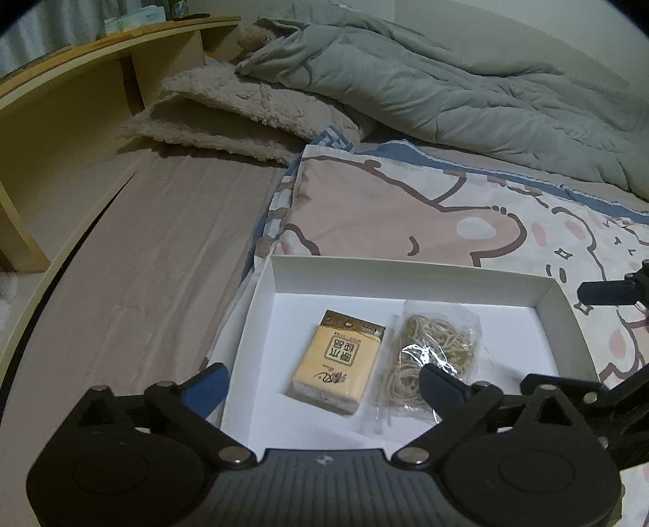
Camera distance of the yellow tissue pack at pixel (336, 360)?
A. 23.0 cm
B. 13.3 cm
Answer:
A
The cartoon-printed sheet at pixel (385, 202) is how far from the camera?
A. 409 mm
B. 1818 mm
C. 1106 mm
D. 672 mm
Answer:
A
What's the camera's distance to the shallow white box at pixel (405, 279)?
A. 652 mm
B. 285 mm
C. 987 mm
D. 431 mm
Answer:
B
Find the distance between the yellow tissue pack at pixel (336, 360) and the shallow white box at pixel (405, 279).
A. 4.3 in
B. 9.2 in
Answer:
A
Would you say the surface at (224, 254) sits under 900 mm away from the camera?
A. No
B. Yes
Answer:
B
